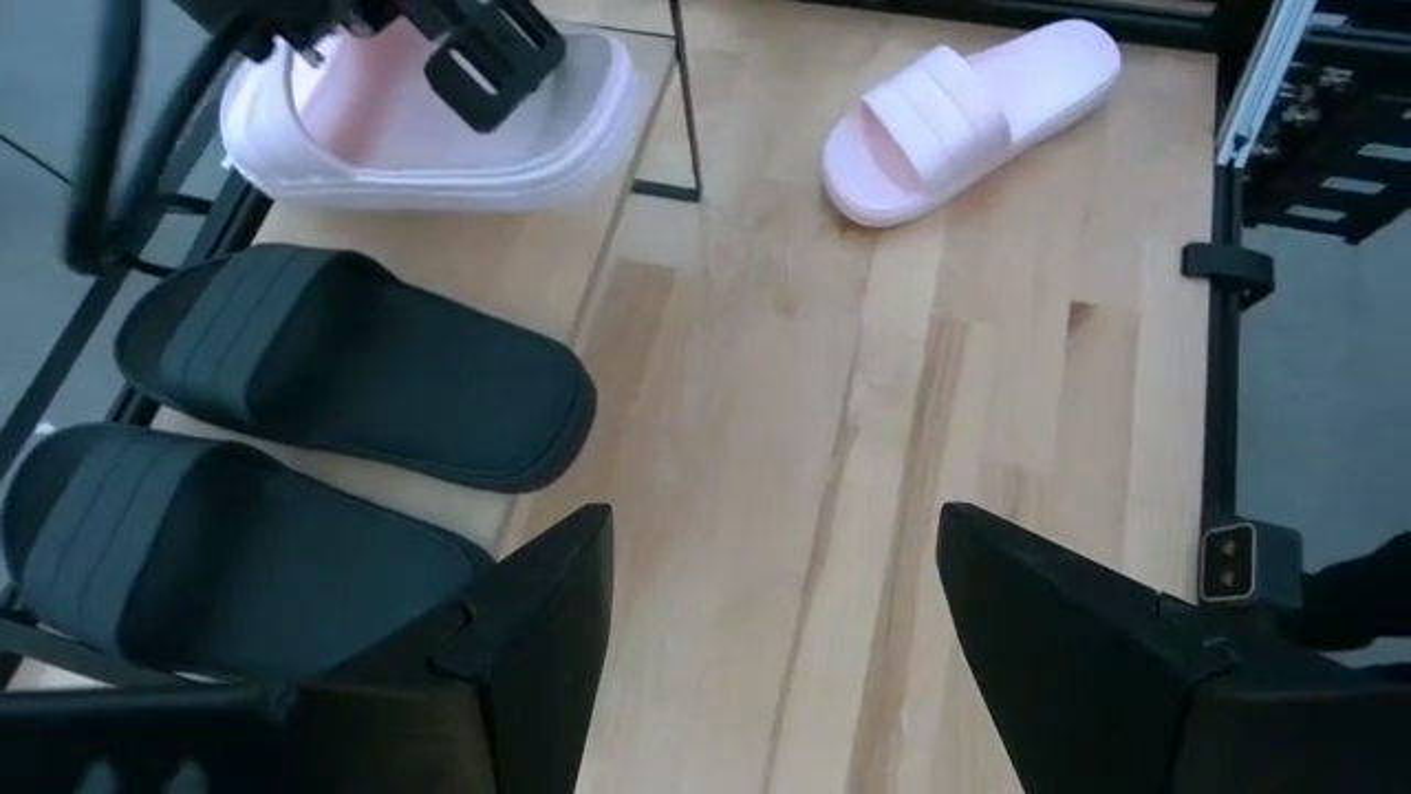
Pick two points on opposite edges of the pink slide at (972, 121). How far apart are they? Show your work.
Physical span ≈ 9.6 cm
Edges: (929, 51), (999, 163)
Apparent span = √((999 − 929)² + (163 − 51)²) = 132 px
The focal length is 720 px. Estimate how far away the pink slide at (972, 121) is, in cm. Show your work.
Depth = focal length × physical span ÷ apparent span = 720 × 9.6 ÷ 132 = 52.4 cm
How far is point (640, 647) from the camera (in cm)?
44.7
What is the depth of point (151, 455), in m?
0.284
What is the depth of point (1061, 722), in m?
0.076
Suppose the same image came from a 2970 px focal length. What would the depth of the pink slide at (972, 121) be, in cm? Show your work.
Depth = focal length × physical span ÷ apparent span = 2970 × 9.6 ÷ 132 = 216.0 cm
